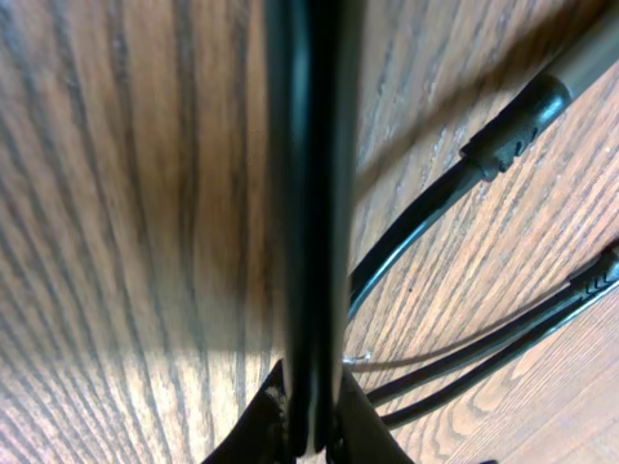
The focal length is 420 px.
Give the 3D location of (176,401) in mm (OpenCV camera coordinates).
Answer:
(-33, 42, 105)

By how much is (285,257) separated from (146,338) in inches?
1.30

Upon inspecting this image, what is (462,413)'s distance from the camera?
19.8cm

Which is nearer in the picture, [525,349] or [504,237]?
[504,237]

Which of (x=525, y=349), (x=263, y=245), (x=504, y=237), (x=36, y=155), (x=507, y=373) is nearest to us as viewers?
(x=36, y=155)

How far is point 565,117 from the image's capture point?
0.269ft

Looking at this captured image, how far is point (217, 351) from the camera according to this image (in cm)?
9.6

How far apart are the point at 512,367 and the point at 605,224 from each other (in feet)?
0.27

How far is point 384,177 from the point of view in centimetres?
7.7

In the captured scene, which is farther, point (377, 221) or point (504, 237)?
point (504, 237)

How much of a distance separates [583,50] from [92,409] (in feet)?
0.40

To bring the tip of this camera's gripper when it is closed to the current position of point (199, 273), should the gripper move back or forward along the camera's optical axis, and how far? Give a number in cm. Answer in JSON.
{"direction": "back", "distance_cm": 1.8}

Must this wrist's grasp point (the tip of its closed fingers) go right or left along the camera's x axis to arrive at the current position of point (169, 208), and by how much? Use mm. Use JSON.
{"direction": "left", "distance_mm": 22}

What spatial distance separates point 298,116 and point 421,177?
3.0 centimetres

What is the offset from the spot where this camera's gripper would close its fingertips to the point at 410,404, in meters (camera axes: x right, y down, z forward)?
(0.039, 0.033, 0.066)

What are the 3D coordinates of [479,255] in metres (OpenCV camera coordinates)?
(0.044, 0.006, 0.107)

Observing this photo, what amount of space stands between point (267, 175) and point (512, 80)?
45mm

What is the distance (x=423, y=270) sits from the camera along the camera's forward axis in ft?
0.34

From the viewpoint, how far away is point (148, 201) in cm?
6.4

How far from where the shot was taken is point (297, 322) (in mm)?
93

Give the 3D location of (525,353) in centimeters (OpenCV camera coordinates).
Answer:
(8.9, 5.0, 17.0)

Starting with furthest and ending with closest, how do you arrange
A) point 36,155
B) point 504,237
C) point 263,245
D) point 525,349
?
point 525,349 → point 504,237 → point 263,245 → point 36,155

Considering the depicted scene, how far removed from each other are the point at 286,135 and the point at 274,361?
0.07m

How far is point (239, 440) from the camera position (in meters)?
0.06

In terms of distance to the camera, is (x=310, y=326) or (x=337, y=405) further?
(x=310, y=326)

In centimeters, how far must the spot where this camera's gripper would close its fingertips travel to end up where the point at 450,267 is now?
4.5

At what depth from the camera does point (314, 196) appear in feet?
0.24
